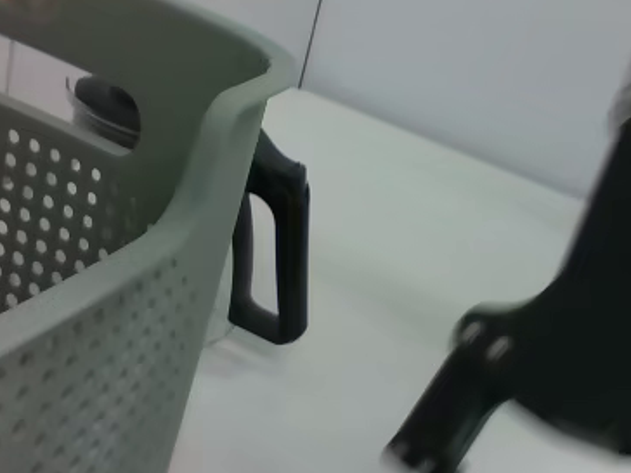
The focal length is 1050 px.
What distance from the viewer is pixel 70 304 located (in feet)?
0.825

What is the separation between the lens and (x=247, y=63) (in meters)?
0.364

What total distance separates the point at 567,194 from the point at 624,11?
14.9 cm

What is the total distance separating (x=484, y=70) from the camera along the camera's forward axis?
87.8 centimetres

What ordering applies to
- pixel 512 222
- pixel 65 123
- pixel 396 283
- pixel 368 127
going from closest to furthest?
pixel 65 123 < pixel 396 283 < pixel 512 222 < pixel 368 127

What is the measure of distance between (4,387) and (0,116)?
19.8 cm

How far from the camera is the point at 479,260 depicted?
0.711 m

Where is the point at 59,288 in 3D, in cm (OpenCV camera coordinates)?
(-6.2, 1.3, 25.6)

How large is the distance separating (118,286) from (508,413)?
13.09 inches

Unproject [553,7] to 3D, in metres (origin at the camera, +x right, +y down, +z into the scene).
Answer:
(0.187, -0.179, 0.840)

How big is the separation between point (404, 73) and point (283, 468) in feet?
1.685

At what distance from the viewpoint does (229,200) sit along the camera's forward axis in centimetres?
33.6

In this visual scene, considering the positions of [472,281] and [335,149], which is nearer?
[472,281]

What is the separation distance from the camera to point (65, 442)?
0.293m

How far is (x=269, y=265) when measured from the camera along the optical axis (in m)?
0.622

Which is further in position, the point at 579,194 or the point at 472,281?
the point at 579,194

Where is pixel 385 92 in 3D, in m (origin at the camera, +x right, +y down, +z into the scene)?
(0.061, -0.125, 0.922)

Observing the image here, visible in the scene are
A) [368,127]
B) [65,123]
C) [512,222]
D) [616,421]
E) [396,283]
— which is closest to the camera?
[616,421]

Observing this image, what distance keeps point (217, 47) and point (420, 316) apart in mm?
291

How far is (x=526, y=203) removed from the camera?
827mm

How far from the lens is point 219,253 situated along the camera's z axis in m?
0.356

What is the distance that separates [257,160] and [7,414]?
0.242 meters

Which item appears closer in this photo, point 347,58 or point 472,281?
point 472,281
